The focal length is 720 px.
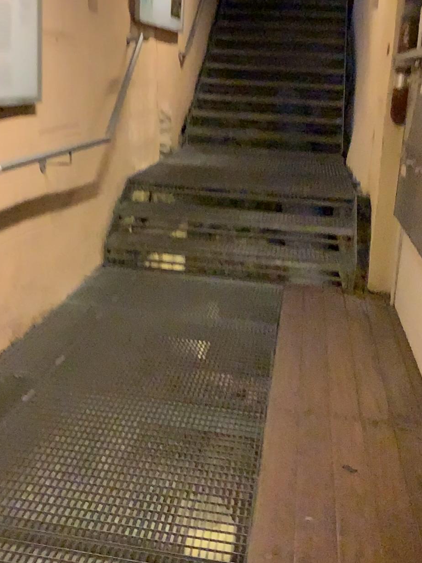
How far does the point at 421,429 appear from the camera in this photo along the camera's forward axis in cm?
285

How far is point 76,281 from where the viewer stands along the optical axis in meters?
4.26

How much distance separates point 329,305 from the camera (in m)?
4.27

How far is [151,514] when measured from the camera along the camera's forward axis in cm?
222

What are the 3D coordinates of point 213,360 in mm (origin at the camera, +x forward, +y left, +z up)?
(3385, -9, -362)

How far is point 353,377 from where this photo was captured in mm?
3314

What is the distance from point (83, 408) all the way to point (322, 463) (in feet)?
3.06

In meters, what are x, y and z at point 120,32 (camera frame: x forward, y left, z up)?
(4.73, 0.60, 1.67)

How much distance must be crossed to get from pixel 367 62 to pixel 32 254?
89.6 inches

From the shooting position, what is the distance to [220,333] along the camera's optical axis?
3728 millimetres

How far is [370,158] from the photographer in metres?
4.42

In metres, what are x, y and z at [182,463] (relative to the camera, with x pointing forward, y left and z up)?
(2.52, 0.10, -0.62)

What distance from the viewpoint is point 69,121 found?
3.98 m

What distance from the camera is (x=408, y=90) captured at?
13.2ft
